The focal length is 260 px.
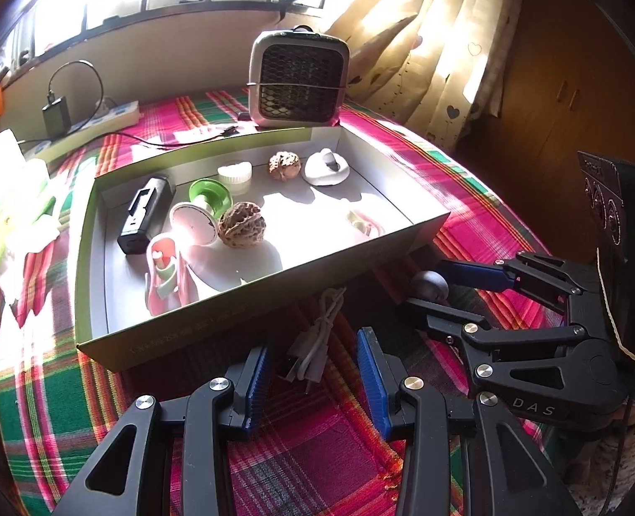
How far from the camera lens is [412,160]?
12.25 inches

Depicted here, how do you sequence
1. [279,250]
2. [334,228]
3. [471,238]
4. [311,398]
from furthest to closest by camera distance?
[471,238] > [334,228] > [279,250] > [311,398]

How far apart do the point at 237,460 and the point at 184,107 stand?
471 millimetres

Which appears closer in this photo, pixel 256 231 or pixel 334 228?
pixel 256 231

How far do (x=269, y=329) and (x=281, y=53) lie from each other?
0.281 meters

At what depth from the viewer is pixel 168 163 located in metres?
0.173

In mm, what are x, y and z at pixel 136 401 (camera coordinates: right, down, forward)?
(-60, 46, 59)

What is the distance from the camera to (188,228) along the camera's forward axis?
0.145m

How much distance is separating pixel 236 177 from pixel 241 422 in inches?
6.57

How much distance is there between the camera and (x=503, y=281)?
14.0cm

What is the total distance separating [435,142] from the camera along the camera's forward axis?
2.613 feet

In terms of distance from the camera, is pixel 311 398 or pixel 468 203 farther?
pixel 468 203

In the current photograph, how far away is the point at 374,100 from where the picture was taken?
646 millimetres

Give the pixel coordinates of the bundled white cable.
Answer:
(315, 344)

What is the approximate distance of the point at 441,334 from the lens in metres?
0.118

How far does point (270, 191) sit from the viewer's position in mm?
204

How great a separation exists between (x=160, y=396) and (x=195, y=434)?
65mm

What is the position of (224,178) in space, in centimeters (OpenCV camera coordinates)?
(-7.1, -6.2, 18.2)
